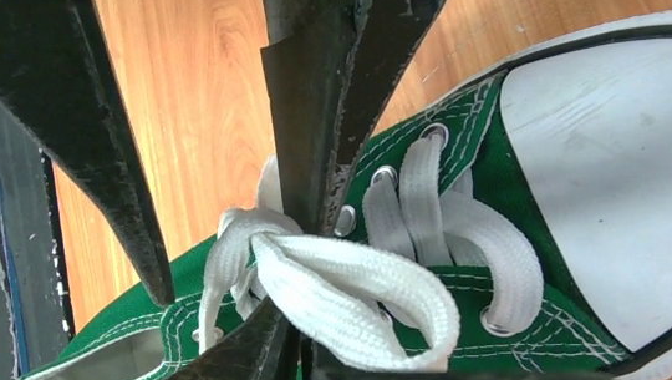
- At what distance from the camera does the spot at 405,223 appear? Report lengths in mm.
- 137 millimeters
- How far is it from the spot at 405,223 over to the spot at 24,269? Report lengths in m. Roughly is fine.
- 0.33 meters
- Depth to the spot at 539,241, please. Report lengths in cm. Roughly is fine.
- 12 centimeters
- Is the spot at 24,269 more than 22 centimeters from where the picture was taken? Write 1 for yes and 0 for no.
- 1
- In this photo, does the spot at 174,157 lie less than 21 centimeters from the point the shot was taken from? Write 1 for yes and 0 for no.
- 0
